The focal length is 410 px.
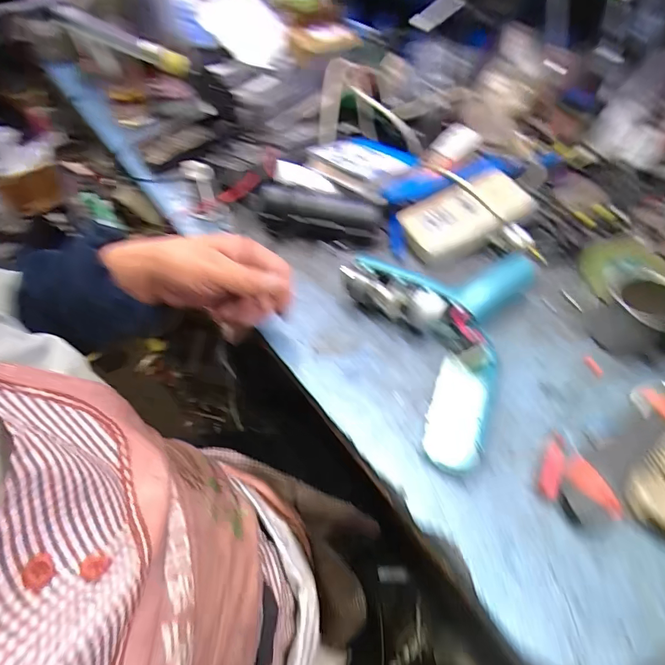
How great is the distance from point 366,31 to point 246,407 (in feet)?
2.513

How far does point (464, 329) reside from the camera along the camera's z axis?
407 mm

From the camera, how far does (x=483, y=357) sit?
1.246 feet

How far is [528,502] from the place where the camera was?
33.1 cm

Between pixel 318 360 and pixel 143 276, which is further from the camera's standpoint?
pixel 318 360

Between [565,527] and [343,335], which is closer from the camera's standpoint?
[565,527]

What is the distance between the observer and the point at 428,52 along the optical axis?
0.652 meters

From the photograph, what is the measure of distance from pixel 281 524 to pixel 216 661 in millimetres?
189

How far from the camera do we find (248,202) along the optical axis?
1.831 feet

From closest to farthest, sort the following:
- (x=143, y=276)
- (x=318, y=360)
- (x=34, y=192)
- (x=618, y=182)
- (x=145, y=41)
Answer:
(x=143, y=276)
(x=318, y=360)
(x=145, y=41)
(x=618, y=182)
(x=34, y=192)

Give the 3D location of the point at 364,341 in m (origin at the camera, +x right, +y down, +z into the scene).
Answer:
(0.034, 0.009, 0.436)

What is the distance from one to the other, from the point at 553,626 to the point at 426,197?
0.454 metres

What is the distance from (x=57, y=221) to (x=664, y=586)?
3.227 feet

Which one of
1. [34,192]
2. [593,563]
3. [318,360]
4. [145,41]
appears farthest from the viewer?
[34,192]

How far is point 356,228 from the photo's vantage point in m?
0.512

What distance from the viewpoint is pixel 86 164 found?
0.800 m

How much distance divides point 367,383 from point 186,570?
21.9 centimetres

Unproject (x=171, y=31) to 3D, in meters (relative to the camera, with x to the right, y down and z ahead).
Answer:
(-0.310, -0.580, 0.786)

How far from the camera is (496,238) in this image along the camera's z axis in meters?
0.500

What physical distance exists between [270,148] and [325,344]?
0.989ft

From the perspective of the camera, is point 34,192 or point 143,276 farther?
point 34,192

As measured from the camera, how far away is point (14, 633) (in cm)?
18.9

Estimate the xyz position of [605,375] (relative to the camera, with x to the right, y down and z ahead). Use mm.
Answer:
(274, 43, 410)
